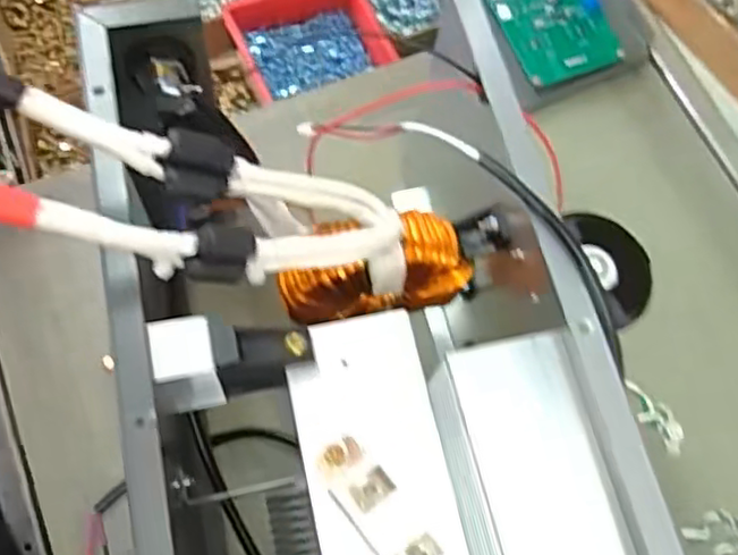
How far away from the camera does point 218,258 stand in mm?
312

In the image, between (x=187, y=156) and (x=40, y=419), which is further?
(x=40, y=419)

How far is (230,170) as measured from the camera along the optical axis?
321 mm

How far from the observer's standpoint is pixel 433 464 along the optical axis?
337 mm

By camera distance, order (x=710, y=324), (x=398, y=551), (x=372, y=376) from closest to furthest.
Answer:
(x=398, y=551) → (x=372, y=376) → (x=710, y=324)

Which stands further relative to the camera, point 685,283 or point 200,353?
point 685,283

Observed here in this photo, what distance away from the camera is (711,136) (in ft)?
2.07

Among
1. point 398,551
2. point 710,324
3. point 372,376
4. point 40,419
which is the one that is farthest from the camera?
point 710,324

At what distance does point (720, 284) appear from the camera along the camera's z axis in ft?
1.94

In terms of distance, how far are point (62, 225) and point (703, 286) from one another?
50.4 centimetres

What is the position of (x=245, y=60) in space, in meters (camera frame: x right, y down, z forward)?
(-0.119, -0.206, 0.694)

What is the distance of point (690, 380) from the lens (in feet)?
1.90

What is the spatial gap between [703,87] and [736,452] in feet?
1.01

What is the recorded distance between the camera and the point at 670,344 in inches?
23.34

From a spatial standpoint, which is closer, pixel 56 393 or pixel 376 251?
pixel 376 251

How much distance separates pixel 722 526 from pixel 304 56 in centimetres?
55.4

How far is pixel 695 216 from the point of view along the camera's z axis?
605mm

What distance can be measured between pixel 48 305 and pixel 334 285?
0.27 meters

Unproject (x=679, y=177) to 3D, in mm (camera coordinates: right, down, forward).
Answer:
(259, -83, 615)

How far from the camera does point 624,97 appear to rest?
2.089 ft

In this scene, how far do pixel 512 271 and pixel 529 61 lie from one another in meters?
0.26

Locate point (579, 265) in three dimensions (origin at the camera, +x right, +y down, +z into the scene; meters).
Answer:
(0.095, -0.005, 0.330)

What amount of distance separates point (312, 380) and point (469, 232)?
0.14 m
